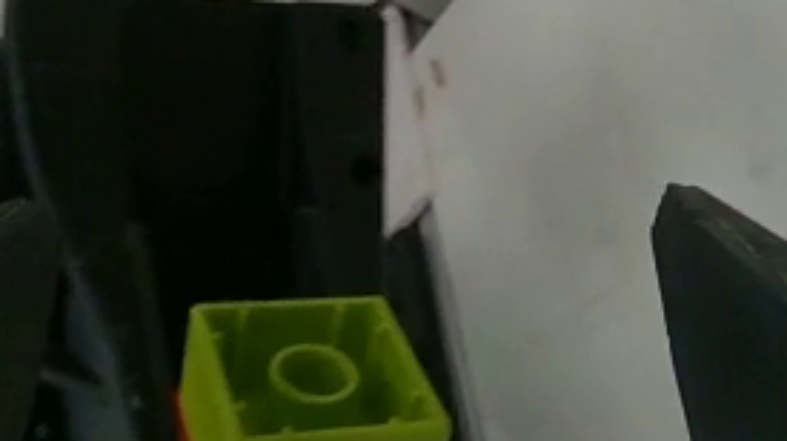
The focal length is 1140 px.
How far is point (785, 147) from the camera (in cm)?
38.7
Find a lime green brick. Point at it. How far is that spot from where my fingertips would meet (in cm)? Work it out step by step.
Where the fingertips would meet: at (355, 214), depth: about 14.9 cm
Lime green brick: at (316, 419), depth: about 15.8 cm
Forward = object depth - fingertip depth = 15.8 - 14.9 = 0.9 cm
Right of the fingertips: about -0.6 cm
Down from the fingertips: about 3.0 cm
Straight-line distance = sqrt(forward^2 + right^2 + down^2) = sqrt(0.9^2 + (-0.6)^2 + 3.0^2) = 3.2 cm
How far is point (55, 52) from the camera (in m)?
0.232
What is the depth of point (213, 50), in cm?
25.6
